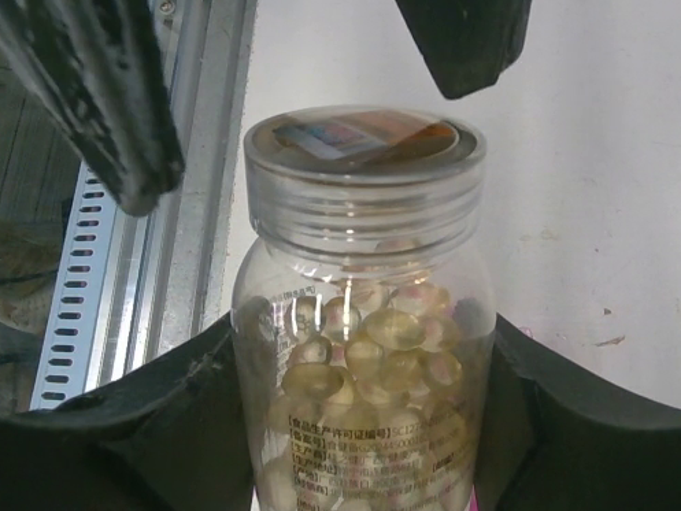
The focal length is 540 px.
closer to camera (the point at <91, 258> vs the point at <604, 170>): The point at <604, 170>.
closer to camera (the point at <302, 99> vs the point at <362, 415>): The point at <362, 415>.
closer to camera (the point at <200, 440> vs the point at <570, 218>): The point at <200, 440>.
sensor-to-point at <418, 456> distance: 0.093 m.
